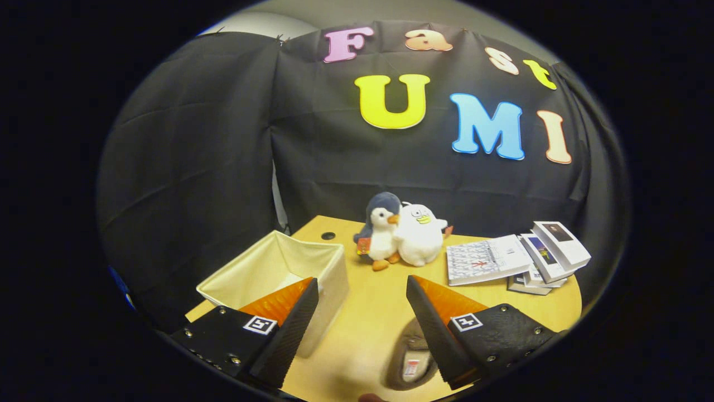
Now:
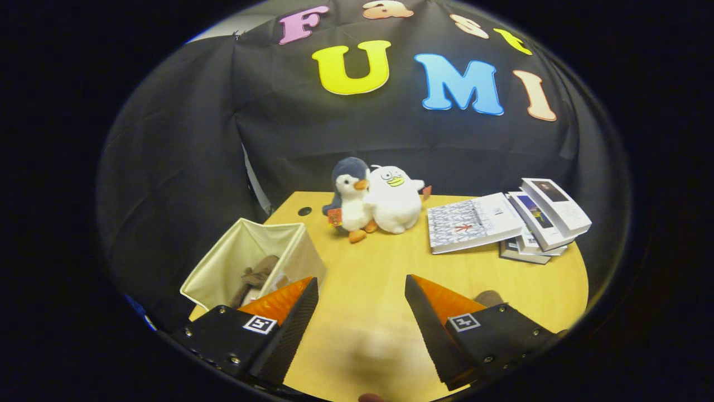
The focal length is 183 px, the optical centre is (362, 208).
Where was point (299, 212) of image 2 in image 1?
[322, 235]
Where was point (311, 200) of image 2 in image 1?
[335, 226]
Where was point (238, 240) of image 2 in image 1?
[268, 251]
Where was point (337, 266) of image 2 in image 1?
[358, 289]
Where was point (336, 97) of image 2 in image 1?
[373, 129]
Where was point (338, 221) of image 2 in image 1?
[366, 250]
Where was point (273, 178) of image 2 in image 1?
[297, 198]
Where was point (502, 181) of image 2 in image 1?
[516, 224]
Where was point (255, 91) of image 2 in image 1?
[295, 109]
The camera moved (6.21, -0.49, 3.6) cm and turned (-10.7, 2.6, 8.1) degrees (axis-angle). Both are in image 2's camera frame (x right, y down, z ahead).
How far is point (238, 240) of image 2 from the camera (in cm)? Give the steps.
In image 1: (268, 251)
Lens distortion: too large to triangulate
Estimated depth ≈ 35.9 cm
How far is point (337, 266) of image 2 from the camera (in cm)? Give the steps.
In image 1: (358, 289)
Lens distortion: too large to triangulate
Estimated depth ≈ 43.1 cm
